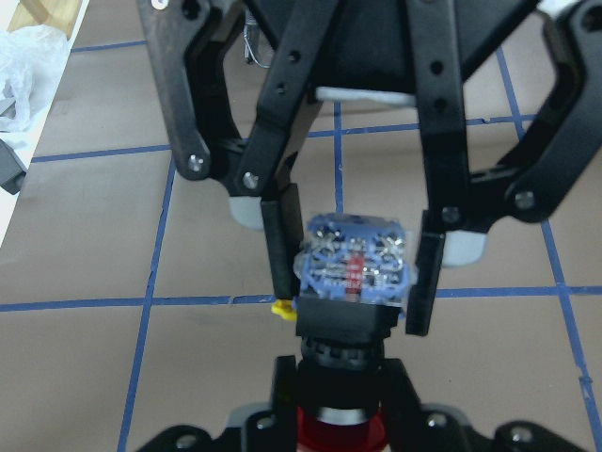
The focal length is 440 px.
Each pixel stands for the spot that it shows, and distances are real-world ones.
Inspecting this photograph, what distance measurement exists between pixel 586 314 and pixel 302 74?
469mm

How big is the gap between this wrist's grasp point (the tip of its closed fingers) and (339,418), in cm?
2.8

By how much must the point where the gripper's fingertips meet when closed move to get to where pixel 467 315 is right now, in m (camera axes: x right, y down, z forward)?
(0.165, 0.038, 0.312)

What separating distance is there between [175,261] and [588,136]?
510 mm

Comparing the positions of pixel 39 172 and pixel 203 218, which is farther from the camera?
pixel 39 172

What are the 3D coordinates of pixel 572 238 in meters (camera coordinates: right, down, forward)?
(0.304, 0.012, 0.494)

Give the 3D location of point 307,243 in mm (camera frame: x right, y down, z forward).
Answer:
(1, 5, 139)

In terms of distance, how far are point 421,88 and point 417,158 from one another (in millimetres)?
479

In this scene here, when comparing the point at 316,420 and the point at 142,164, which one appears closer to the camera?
the point at 316,420

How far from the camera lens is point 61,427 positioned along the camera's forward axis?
1.579 ft

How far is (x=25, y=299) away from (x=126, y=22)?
51.9 cm

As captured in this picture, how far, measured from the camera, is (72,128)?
0.688 metres

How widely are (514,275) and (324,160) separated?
272mm

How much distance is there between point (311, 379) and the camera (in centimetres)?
13.8

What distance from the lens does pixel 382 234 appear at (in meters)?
0.134

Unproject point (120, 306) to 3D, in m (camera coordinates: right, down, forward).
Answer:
(-0.225, 0.097, 0.538)

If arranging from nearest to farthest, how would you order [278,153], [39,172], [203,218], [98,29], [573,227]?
1. [278,153]
2. [573,227]
3. [203,218]
4. [39,172]
5. [98,29]

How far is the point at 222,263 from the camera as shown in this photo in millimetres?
544

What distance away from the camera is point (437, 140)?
0.115 meters

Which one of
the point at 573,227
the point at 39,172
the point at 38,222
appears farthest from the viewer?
the point at 39,172

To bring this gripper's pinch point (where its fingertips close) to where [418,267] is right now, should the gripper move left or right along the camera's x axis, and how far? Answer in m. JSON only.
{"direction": "right", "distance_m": 0.023}

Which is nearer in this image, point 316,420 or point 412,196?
point 316,420

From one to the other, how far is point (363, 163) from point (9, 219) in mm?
509

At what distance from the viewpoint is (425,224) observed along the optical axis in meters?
0.130

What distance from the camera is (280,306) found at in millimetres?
156

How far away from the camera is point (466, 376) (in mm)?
446

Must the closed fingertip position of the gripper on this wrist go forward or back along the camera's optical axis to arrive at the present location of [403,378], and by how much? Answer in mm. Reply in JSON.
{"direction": "back", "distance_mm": 18}
